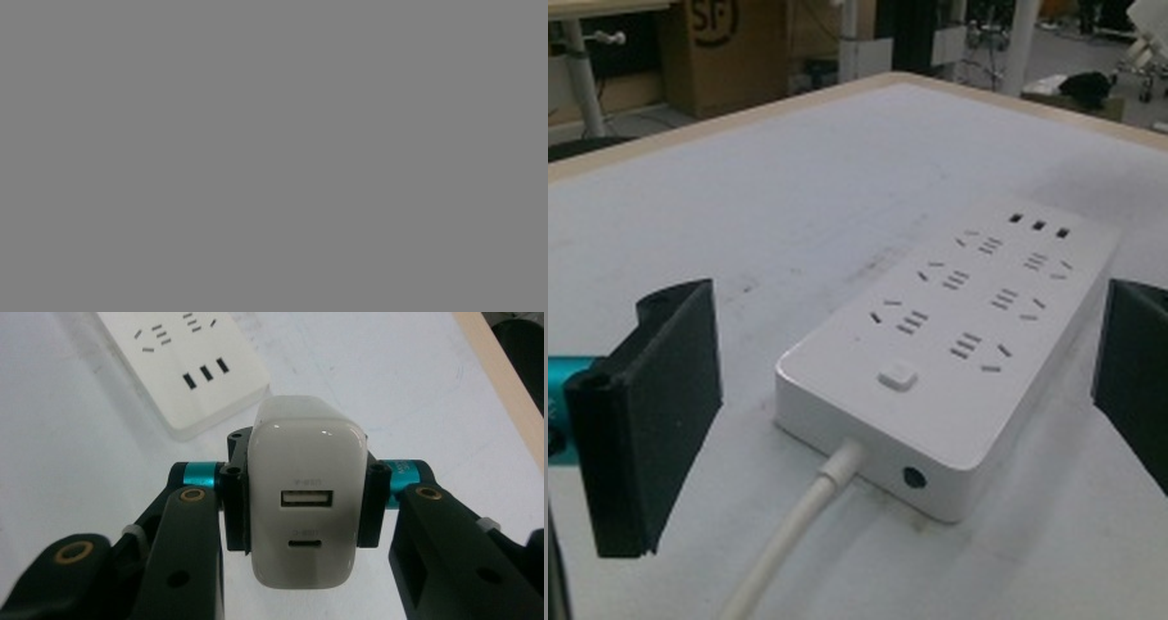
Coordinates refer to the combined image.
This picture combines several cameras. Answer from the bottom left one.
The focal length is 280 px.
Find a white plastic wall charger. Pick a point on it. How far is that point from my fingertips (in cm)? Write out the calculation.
Where the fingertips would meet: at (293, 482), depth ≈ 11.2 cm
White plastic wall charger: at (306, 505), depth ≈ 8.5 cm
Forward = object depth - fingertip depth = 8.5 - 11.2 = -2.7 cm
Right of the fingertips ≈ 0.2 cm
Down from the fingertips ≈ 0.5 cm
Total distance = √(forward² + right² + down²) = √((-2.7)² + 0.2² + 0.5²) = 2.8 cm
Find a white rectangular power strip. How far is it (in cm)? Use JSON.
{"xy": [186, 363], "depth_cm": 20.3}
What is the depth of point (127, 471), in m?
0.207
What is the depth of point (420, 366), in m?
0.303
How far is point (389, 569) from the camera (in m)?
0.248
